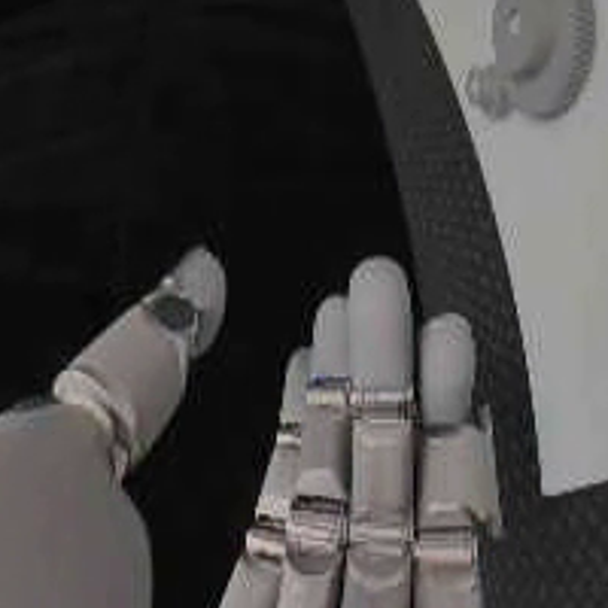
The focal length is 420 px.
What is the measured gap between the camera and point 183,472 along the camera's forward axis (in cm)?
61.8

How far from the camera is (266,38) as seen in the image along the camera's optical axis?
1.011m

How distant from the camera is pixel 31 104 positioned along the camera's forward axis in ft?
2.949

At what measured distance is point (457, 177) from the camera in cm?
27.5

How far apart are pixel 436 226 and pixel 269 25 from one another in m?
0.913

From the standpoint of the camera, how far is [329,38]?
3.380 feet

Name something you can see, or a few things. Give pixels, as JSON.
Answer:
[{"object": "gear", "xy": [539, 13]}]

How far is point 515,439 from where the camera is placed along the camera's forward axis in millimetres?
214

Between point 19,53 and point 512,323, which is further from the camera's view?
point 19,53

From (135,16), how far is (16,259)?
66.1 centimetres

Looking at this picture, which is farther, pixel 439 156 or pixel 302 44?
pixel 302 44

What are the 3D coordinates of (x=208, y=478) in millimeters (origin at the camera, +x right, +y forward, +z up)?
(-148, 619, -221)

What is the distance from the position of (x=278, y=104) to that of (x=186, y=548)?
75.8 cm

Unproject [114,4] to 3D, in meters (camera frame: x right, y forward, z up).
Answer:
(-0.490, 1.055, 0.736)

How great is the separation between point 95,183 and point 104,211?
2.72 inches

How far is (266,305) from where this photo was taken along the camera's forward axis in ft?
2.425

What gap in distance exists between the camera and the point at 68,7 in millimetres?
1055

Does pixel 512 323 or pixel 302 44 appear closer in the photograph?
pixel 512 323
